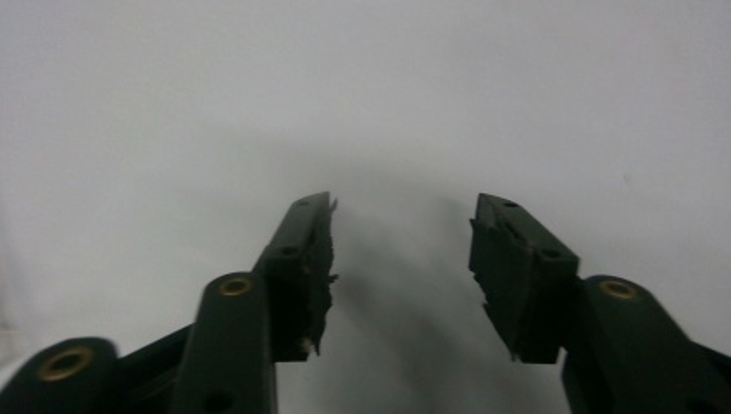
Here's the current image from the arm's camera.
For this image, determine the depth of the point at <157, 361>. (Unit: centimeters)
6.3 centimeters
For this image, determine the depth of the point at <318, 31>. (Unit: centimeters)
18.0 centimeters
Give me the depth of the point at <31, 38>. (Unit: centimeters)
17.5 centimeters
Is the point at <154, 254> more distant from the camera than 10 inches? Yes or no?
no
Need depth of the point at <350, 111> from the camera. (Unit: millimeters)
155 millimeters
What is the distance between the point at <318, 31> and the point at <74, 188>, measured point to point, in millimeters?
122 millimeters
